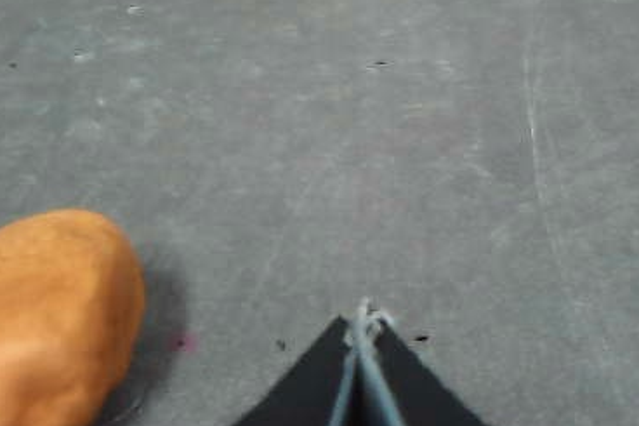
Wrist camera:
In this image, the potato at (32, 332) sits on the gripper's left.
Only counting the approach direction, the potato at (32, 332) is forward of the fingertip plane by 8.1 cm.
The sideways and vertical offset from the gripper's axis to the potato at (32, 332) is 9.6 cm to the left and 5.0 cm down.
